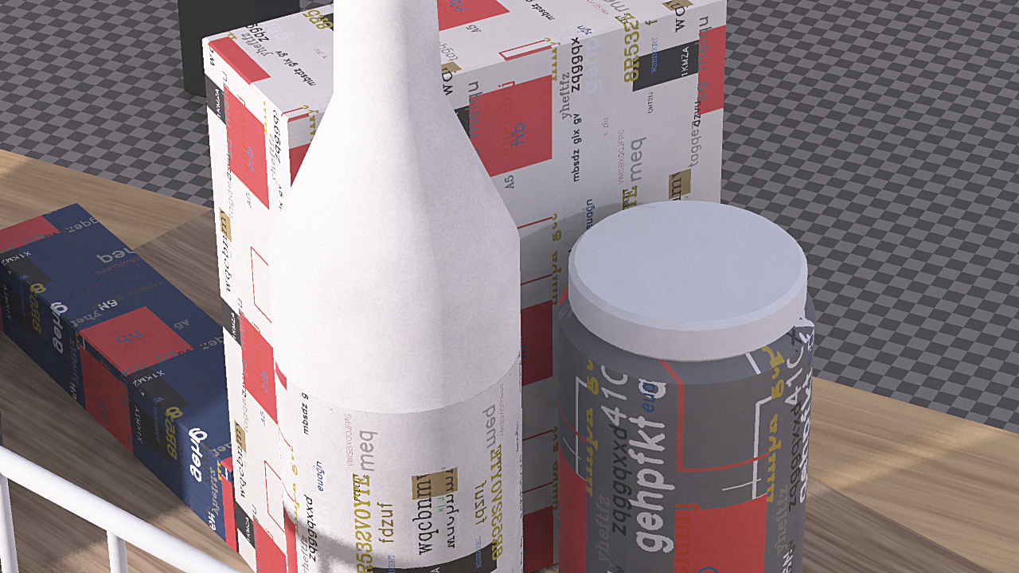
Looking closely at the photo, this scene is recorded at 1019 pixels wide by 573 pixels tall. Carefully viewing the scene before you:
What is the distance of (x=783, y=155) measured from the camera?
274.3 centimetres

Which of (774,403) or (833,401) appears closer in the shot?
(774,403)

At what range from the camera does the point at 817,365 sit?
2.464m

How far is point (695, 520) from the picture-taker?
0.990 metres

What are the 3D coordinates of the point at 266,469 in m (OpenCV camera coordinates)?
(-0.083, 0.062, 1.051)

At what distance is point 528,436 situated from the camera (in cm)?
105.9

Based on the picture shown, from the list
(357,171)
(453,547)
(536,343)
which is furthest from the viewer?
(536,343)

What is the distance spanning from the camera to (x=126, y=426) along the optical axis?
1149 millimetres

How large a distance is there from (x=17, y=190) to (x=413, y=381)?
1.482ft

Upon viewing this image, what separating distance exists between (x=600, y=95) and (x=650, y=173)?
0.041m

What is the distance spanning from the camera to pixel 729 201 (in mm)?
2677

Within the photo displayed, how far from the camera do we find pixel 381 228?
2.927ft

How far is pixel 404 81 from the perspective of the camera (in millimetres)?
881

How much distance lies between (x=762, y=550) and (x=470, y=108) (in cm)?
17.4

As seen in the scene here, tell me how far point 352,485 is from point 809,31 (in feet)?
6.741

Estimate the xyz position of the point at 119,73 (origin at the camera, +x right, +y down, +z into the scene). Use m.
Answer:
(-0.365, -0.199, 2.881)

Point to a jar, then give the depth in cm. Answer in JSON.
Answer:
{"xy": [684, 394], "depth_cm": 96.3}

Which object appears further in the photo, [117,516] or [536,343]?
[536,343]
